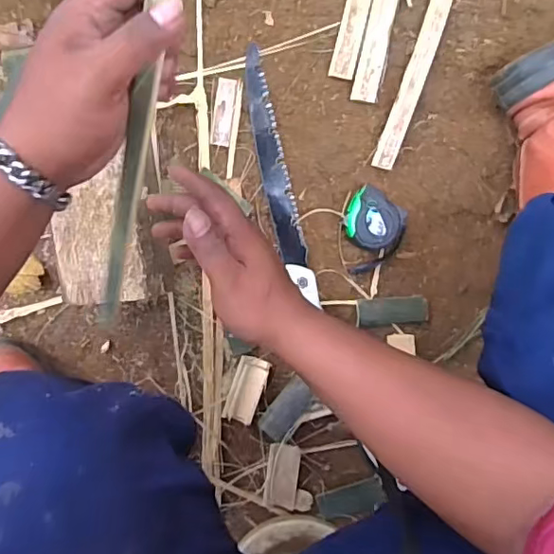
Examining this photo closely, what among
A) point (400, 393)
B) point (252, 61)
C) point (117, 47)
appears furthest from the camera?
point (252, 61)

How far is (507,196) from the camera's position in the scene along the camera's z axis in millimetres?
697

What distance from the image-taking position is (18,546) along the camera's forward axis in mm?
249

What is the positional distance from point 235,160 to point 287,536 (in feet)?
1.638

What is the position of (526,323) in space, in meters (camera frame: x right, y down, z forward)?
(0.233, 0.042, 0.520)

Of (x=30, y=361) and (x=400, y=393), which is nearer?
(x=400, y=393)

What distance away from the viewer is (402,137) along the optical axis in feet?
2.236

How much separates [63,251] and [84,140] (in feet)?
1.069

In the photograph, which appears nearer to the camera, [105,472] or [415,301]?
[105,472]

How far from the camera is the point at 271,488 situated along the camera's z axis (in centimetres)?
74.6

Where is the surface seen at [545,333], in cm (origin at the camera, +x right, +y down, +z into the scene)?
(24.4, 5.0, 50.9)

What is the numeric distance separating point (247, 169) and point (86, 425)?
456mm

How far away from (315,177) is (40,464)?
1.664 feet

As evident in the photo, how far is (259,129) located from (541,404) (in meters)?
0.432

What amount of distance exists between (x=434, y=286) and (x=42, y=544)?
57.7 cm

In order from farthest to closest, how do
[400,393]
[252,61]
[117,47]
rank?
[252,61]
[400,393]
[117,47]

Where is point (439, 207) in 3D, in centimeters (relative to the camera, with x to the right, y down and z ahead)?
(21.2, -9.2, 70.9)

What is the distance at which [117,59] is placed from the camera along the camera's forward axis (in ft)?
0.859

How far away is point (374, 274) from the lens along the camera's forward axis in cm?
71.4

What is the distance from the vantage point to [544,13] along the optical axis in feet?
2.210

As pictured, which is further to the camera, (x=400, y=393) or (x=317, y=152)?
(x=317, y=152)

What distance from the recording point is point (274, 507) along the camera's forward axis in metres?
0.754

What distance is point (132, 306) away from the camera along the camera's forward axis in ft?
2.359
